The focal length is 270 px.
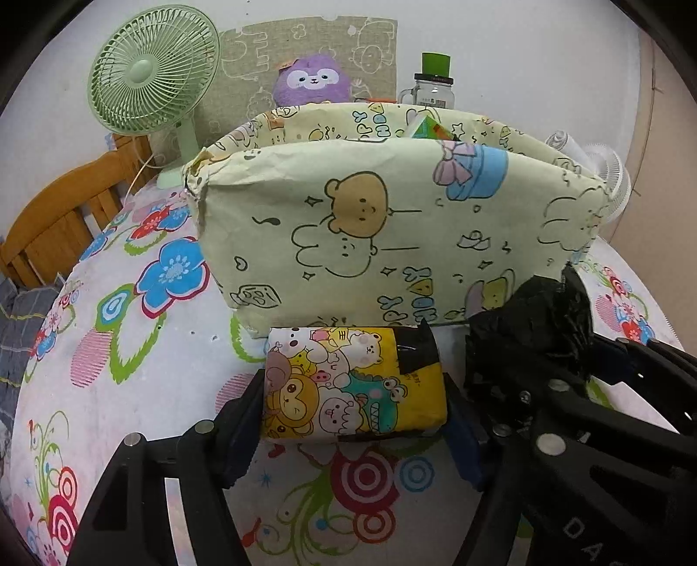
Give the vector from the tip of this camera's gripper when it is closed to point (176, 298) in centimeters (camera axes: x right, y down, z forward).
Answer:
(-12.4, -3.9, 3.2)

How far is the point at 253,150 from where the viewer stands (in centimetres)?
6.6

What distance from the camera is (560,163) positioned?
0.344ft

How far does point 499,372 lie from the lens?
0.284 ft

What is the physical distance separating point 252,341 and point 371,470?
0.297ft

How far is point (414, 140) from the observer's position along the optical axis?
0.223 ft

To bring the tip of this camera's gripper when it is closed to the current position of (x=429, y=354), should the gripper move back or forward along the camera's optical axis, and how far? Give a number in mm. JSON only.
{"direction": "back", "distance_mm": 26}

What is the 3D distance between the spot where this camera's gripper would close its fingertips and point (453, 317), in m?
0.060

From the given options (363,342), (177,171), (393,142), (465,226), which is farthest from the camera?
(177,171)

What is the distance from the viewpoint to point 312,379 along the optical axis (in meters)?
0.098

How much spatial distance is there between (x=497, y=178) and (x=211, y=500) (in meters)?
0.124

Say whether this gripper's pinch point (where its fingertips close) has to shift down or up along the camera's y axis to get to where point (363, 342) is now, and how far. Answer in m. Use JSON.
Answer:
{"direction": "up", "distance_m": 0.019}

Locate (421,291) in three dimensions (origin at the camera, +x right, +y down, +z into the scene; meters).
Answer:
(0.031, -0.005, 0.114)

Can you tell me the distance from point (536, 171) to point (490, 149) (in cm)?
2.1

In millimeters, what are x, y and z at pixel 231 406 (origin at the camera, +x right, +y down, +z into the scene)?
(-42, 36, 83)

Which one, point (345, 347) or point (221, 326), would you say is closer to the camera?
point (345, 347)

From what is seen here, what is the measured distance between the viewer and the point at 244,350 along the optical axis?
0.445 feet

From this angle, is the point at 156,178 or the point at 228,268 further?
the point at 156,178

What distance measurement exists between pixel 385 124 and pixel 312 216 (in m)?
0.156

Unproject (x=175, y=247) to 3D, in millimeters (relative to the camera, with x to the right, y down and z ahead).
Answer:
(-162, -52, 205)

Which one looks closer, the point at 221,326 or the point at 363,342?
the point at 363,342

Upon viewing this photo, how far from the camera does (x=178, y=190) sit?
315 mm

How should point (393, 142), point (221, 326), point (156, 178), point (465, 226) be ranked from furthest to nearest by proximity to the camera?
point (156, 178), point (221, 326), point (465, 226), point (393, 142)

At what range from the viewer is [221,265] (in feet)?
0.304

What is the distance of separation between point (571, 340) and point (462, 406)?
0.051 meters

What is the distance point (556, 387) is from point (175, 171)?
1.670 feet

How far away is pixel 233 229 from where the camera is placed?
8.1 cm
